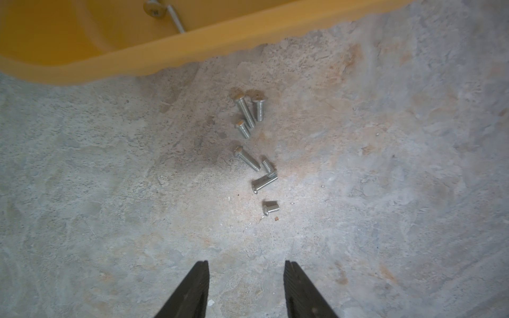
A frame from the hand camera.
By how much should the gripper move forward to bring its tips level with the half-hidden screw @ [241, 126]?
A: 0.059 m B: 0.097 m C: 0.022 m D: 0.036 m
A
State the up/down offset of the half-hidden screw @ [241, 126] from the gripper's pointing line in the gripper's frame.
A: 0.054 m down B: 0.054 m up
B
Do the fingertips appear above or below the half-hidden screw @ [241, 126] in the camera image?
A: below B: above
A
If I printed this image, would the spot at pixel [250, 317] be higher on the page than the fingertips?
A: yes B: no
B
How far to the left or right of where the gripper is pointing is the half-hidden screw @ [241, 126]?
0.006 m left
